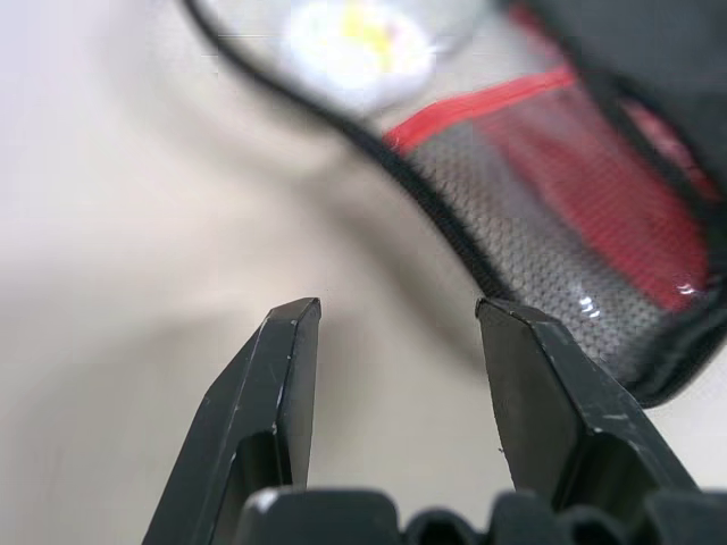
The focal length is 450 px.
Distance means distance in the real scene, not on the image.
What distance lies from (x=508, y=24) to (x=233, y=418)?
223mm

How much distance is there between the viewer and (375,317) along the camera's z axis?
0.465 ft

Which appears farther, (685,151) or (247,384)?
(685,151)

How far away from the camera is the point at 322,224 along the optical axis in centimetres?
15.6

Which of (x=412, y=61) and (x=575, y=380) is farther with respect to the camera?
(x=412, y=61)

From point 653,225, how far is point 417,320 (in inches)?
4.06

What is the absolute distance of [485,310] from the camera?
0.343 ft

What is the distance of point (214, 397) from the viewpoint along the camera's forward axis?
0.066m

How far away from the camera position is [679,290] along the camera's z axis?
0.158m

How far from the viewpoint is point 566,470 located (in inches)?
2.55

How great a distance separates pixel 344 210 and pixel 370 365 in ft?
0.184

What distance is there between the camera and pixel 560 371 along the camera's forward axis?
6.9cm

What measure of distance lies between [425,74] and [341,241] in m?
0.077

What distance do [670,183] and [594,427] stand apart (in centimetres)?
16.0

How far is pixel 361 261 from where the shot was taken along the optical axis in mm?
151

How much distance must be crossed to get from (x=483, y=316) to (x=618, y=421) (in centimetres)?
4.6

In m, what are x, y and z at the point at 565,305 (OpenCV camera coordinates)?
(0.066, 0.010, 0.147)

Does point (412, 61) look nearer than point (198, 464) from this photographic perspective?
No

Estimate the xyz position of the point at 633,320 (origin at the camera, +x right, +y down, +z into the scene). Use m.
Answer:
(0.091, 0.015, 0.150)

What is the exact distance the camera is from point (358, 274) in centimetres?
14.9

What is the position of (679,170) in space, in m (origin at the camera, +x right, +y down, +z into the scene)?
(0.130, -0.043, 0.183)
